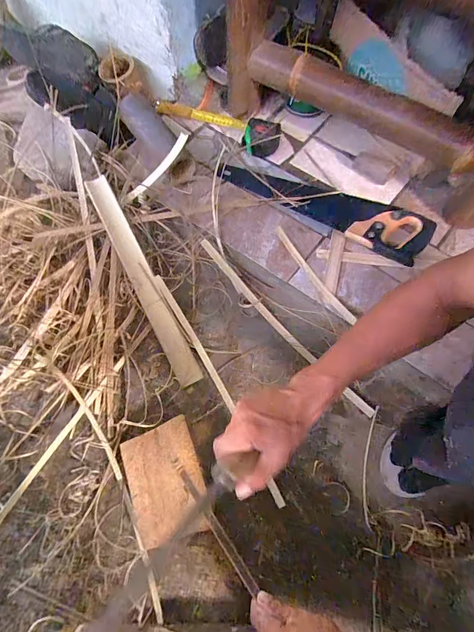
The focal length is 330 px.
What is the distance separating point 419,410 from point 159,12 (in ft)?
2.874

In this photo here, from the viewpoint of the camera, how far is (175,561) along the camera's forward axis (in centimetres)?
50.9

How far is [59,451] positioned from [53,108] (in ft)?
2.207

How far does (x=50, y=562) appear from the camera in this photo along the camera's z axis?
501 millimetres

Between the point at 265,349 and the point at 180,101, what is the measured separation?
2.102 ft

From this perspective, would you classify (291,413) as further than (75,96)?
No

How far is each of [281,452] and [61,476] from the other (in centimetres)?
40.0

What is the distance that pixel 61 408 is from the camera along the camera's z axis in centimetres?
57.8

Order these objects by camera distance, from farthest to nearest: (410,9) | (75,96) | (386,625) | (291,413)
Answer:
(75,96)
(410,9)
(386,625)
(291,413)

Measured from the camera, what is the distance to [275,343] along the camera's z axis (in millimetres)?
636

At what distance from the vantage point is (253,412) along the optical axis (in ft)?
1.251

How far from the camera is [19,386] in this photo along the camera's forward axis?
59.2 cm

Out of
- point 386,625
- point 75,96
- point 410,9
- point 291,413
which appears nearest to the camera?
point 291,413

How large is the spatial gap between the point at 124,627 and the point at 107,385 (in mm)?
348

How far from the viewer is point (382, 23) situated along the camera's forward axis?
0.653m

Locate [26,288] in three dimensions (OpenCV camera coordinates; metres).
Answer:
(-0.412, -0.052, 0.648)

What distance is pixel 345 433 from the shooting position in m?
0.573

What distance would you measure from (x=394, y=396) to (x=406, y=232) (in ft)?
1.035

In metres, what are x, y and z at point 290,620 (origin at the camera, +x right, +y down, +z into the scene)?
(0.067, 0.381, 0.410)

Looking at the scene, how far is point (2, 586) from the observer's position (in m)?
0.490

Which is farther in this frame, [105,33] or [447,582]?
[105,33]

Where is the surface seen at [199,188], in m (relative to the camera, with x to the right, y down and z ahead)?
(-0.081, -0.273, 0.714)

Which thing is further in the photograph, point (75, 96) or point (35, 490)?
point (75, 96)
